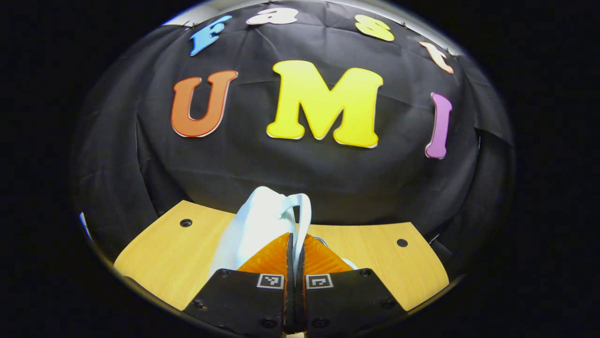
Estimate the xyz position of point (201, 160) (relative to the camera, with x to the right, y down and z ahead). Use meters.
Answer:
(-0.361, -0.044, 0.463)

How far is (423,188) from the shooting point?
445 millimetres

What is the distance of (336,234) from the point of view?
0.471m

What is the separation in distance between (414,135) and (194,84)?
84.8 centimetres

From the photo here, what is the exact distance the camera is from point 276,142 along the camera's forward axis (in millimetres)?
426

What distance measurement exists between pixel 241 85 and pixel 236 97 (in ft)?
0.172

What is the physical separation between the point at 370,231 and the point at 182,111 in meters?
0.921

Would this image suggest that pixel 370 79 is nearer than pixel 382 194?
Yes

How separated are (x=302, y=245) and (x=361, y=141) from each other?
0.385 meters

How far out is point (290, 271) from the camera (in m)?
0.076

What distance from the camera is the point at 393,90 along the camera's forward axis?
34.8 centimetres

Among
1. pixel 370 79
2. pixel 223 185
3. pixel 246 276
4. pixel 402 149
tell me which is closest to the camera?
pixel 246 276

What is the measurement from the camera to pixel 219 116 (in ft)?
1.364

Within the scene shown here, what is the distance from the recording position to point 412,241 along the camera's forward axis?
39.6 cm

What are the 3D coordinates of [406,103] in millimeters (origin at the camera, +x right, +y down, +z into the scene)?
(360, -259, 355)

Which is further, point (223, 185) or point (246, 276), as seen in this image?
point (223, 185)

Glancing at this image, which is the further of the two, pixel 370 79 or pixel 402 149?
pixel 402 149

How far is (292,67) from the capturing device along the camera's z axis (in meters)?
0.349

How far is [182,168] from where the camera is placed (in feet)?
1.564

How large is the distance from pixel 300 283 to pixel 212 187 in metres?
0.542

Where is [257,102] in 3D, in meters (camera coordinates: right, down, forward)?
(-0.127, -0.236, 0.394)

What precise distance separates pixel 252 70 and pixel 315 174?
439 millimetres

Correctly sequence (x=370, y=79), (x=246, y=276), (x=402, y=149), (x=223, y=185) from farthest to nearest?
(x=223, y=185) → (x=402, y=149) → (x=370, y=79) → (x=246, y=276)
